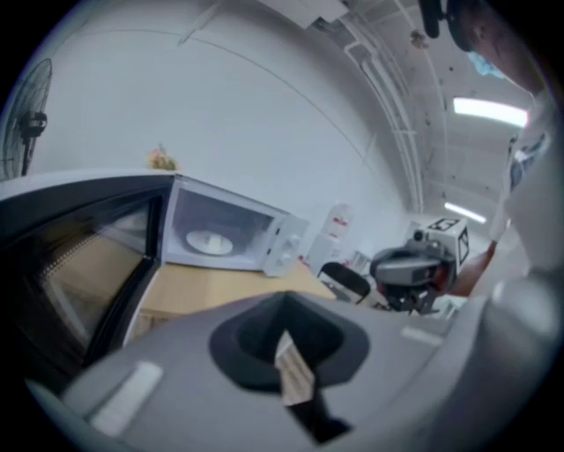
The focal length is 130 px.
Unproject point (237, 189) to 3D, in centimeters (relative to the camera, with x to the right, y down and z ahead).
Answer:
(-40.6, -31.4, 109.6)

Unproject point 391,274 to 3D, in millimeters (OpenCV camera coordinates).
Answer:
(137, 63, 137)

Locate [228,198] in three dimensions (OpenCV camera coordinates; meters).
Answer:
(-0.141, -0.069, 0.318)

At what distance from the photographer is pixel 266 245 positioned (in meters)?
0.440

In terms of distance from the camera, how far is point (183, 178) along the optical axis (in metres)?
0.244

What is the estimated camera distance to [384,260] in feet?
0.495

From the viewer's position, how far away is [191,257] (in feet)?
1.040

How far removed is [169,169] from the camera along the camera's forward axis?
1.218 feet

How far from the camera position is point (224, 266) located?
14.87 inches

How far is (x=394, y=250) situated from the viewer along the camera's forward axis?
185 mm

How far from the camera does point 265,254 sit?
0.449 m

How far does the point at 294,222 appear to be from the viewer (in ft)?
1.398
